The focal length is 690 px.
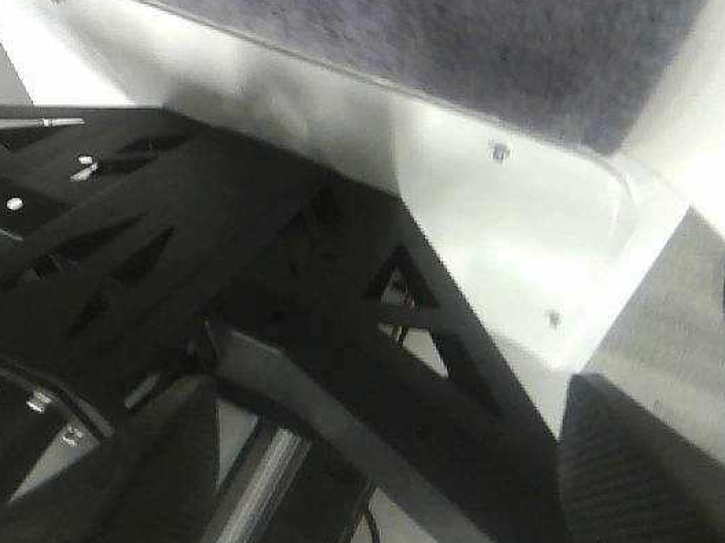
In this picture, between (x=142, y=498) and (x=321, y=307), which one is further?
(x=321, y=307)

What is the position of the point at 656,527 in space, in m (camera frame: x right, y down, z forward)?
(0.036, 0.031, 0.085)

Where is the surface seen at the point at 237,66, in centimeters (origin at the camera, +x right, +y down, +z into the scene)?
(-7.5, -12.3, 41.2)

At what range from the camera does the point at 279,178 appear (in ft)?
1.369

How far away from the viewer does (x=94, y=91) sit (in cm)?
49.7

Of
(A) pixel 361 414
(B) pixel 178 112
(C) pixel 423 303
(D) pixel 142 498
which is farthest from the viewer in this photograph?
(B) pixel 178 112

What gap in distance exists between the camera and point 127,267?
13.34 inches

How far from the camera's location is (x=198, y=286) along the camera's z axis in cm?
32.5

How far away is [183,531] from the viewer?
0.105 meters

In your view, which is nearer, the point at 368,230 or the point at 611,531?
the point at 611,531

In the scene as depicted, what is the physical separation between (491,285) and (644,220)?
127 mm

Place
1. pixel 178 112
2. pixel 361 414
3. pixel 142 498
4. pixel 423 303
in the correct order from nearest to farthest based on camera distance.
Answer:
pixel 142 498 < pixel 361 414 < pixel 423 303 < pixel 178 112

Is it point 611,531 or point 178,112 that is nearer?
point 611,531

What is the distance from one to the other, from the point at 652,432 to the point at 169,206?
315 millimetres

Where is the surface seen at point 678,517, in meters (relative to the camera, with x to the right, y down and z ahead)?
(0.036, 0.028, 0.079)

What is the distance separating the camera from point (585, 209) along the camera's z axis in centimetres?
38.1

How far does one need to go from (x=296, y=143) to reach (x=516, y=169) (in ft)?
0.480

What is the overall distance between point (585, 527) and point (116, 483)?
7.1 cm

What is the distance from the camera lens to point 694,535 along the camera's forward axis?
7.6 centimetres

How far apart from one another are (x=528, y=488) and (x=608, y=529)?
0.177 meters

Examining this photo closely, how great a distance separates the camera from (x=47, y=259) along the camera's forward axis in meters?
0.330

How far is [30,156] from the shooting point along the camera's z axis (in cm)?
39.9

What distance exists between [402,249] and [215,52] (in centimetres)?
16.2
